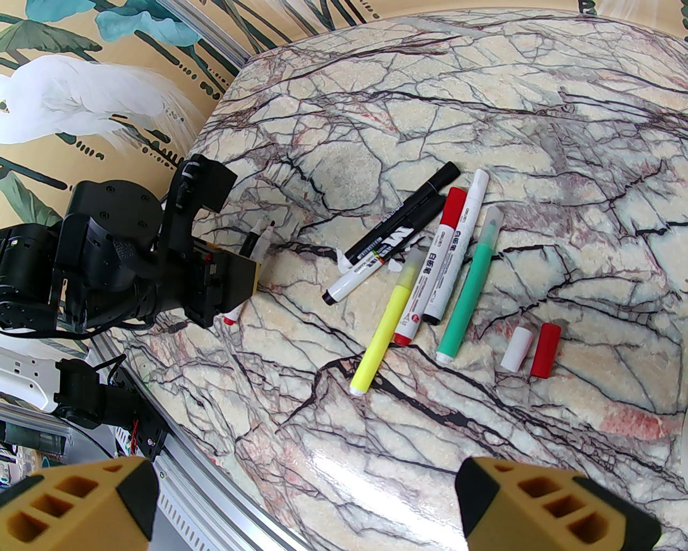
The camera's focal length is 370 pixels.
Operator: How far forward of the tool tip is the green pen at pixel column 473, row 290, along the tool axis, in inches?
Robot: About 7 in, forward only.
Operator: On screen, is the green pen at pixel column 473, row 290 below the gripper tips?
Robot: No.
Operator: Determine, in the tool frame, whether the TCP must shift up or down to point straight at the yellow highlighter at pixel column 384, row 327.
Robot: You'd move down.
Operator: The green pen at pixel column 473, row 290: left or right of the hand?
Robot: Right, as far as I can tell.
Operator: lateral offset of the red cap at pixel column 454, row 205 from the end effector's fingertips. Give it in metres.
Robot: That's 0.12 m right.
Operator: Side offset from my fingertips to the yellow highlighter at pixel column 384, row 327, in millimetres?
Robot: 58 mm right, more or less.
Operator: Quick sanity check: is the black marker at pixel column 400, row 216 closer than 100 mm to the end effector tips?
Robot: no
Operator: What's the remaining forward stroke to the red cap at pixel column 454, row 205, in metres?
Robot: It's 0.23 m.
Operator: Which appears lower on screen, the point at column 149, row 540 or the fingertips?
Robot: The point at column 149, row 540 is lower in the picture.
